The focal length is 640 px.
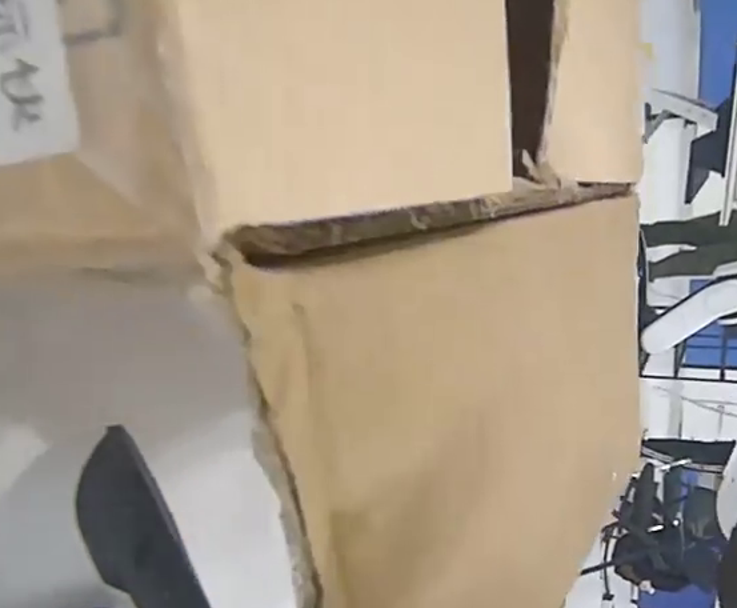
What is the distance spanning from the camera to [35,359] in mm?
227

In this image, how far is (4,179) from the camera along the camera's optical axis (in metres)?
0.096

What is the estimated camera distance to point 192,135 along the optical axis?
0.077 m

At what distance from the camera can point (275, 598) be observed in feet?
1.087

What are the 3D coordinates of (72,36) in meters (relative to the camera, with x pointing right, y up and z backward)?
(-0.034, 0.030, -0.083)

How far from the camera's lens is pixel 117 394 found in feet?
0.826

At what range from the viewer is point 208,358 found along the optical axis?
294 mm

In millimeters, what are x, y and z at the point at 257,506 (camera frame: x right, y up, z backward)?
(-57, -102, -321)

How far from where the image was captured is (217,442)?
297mm

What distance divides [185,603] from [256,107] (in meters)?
0.073

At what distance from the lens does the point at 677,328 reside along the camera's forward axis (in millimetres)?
2726

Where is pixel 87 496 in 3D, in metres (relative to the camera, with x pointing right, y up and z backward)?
(-0.041, -0.027, -0.092)

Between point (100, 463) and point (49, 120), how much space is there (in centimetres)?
4.8

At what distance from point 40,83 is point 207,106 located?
2.4cm

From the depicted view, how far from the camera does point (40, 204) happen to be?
0.304 ft
